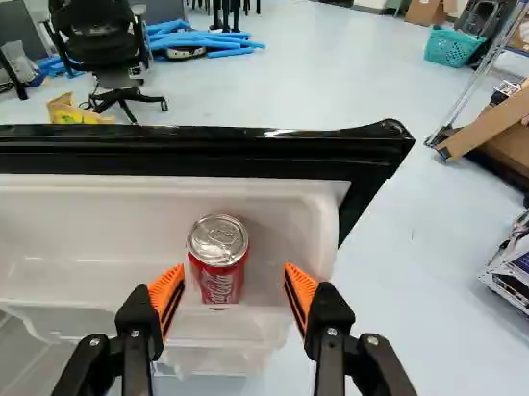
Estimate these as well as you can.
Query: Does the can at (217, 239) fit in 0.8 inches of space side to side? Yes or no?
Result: No.
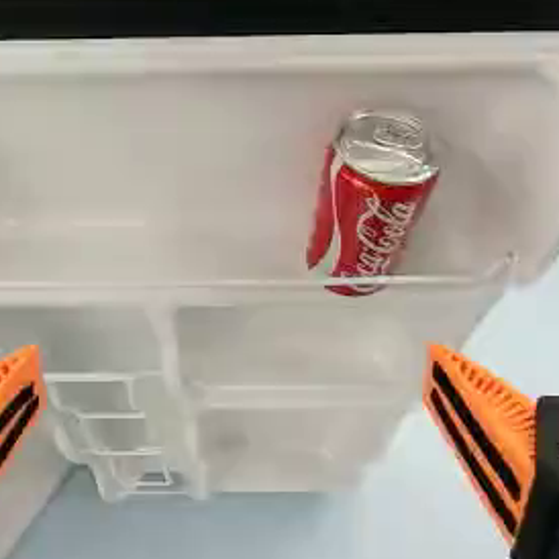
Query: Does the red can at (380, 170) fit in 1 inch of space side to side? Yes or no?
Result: No.
